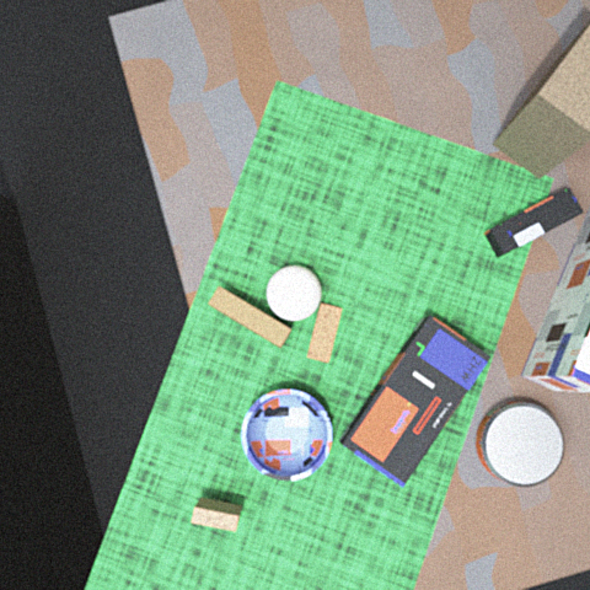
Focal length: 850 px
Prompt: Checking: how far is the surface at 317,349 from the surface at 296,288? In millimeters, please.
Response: Around 76 millimeters

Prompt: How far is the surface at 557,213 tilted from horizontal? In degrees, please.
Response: Around 0 deg

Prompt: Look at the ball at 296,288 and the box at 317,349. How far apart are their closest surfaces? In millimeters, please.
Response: Around 4 millimeters

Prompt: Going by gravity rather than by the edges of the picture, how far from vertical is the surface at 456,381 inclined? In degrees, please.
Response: Around 90 deg

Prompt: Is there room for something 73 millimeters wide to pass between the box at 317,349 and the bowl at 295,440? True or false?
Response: False

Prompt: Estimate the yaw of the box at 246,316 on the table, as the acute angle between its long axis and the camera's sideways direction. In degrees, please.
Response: Around 31 deg

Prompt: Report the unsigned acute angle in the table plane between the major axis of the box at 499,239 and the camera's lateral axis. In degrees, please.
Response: Around 28 deg

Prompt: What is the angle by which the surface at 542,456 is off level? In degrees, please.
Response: Around 0 deg

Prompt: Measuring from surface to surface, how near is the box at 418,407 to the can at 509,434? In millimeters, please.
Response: Around 37 millimeters

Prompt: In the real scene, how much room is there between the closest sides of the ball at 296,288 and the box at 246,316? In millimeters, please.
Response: Around 6 millimeters

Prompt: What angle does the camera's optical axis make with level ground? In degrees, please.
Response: Around 84 deg

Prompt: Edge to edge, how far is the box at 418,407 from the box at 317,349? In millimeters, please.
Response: Around 55 millimeters

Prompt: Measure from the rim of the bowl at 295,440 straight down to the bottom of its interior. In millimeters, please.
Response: Around 39 millimeters

